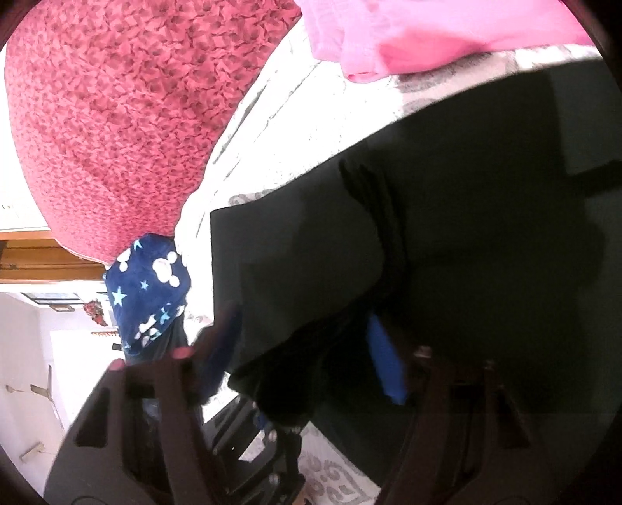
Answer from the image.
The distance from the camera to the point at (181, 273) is 53.9 centimeters.
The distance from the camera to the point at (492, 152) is 7.1 centimeters.
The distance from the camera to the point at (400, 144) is 10.9 centimeters.
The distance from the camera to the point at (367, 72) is 11.8 centimeters.
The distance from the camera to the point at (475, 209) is 8.1 centimeters.
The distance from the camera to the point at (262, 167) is 22.6 centimeters.
